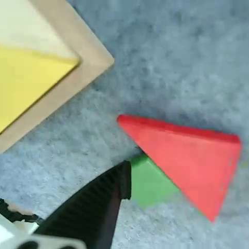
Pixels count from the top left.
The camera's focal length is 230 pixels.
Going straight from the red triangle seen at (192, 156) to pixel (128, 116) covers 41 millimeters.
Going straight from pixel (52, 22) to pixel (178, 99) covers 71 millimeters.
Going straight from pixel (45, 53) to pixel (21, 16) covers 21 millimeters.
